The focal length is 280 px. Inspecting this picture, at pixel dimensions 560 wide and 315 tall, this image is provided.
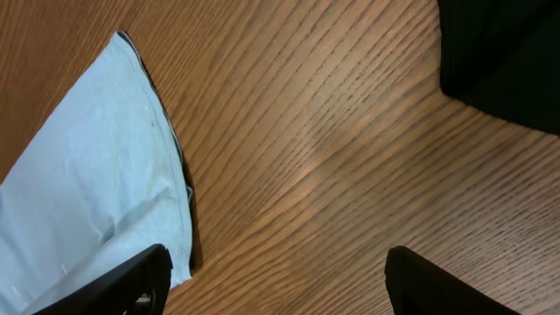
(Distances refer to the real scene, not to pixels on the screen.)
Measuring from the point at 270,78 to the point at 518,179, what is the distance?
17.4cm

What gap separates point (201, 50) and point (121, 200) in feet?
0.587

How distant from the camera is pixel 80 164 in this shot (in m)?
0.307

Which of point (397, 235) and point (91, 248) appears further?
point (91, 248)

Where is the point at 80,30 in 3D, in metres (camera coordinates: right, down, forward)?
(-0.190, -0.122, 0.272)

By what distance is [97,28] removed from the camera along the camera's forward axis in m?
0.264

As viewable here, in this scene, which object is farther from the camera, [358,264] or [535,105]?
[358,264]

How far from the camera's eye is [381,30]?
18.3 centimetres

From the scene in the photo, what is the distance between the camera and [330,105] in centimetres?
20.3

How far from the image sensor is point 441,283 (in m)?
0.066

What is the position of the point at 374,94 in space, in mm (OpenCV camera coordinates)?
(65, -41, 191)

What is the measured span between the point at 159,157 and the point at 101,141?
7.5 centimetres

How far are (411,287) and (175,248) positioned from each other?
0.249 metres

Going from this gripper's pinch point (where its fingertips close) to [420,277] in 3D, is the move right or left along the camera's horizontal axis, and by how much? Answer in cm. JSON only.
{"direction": "right", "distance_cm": 3.7}

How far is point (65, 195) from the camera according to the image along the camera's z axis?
1.070ft

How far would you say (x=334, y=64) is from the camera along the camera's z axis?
7.75 inches

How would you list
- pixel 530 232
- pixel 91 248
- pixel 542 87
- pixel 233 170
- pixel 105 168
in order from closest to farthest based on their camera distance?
pixel 542 87
pixel 530 232
pixel 233 170
pixel 105 168
pixel 91 248

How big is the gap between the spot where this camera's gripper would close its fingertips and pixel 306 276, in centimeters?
15.6

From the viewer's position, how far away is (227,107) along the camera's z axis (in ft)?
0.761

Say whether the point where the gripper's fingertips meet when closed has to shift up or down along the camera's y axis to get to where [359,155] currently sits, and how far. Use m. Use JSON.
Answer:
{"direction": "up", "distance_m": 0.036}

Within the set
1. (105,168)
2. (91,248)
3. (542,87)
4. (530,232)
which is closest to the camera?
(542,87)

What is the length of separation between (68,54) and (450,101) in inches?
13.51

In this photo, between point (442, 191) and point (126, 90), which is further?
point (126, 90)

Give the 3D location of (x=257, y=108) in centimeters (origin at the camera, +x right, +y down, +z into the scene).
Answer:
(-1.5, -3.7, 22.3)

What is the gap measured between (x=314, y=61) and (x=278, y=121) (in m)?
0.051

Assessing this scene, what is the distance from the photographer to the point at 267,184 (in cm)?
23.2

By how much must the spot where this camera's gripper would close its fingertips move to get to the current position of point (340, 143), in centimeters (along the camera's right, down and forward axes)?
(4.6, -4.4, 11.1)
